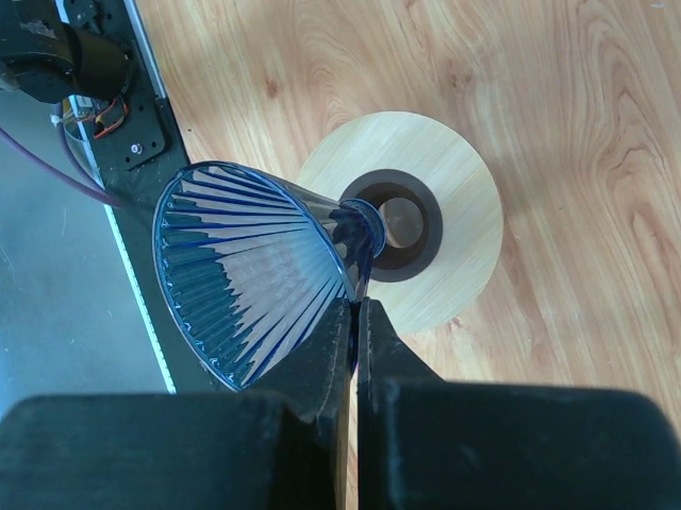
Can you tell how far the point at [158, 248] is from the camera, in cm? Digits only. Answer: 17.2
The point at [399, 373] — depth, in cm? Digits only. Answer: 8.4
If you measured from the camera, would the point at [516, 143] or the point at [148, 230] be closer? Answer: point at [516, 143]
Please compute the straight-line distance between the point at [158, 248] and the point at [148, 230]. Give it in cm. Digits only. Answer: 35.7
